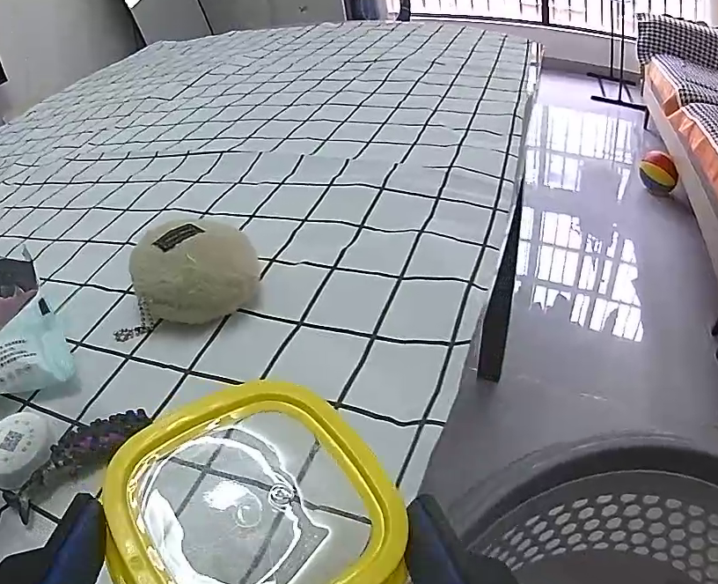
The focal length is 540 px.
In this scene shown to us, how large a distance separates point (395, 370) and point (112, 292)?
7.27 inches

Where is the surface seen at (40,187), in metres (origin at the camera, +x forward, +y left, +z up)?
(0.475, 0.316, 0.119)

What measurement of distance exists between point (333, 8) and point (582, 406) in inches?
73.64

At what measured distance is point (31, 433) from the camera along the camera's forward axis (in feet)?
0.679

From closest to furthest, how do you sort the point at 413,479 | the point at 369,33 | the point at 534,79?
the point at 413,479, the point at 534,79, the point at 369,33

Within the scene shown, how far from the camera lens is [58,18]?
5.383ft

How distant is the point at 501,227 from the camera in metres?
0.334

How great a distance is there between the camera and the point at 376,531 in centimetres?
10.7

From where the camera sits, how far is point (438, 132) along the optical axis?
0.461 metres

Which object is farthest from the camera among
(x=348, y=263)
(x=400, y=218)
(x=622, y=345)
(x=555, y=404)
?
(x=622, y=345)

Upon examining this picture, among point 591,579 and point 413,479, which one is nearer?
point 413,479

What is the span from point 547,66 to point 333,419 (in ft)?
12.756

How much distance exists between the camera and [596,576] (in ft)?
0.906

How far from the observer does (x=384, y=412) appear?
22.0 centimetres

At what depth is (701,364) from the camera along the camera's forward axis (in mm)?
1229

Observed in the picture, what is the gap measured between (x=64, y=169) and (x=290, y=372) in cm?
41.4

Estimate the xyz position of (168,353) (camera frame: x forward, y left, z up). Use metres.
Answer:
(0.260, 0.096, -0.030)

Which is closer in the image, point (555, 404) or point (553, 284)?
point (555, 404)

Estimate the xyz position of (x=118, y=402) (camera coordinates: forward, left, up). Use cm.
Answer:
(23.5, 11.4, -5.1)

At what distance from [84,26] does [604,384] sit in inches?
84.47

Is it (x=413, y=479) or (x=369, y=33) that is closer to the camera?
(x=413, y=479)

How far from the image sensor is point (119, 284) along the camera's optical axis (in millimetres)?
314

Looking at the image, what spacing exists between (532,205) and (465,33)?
3.762ft
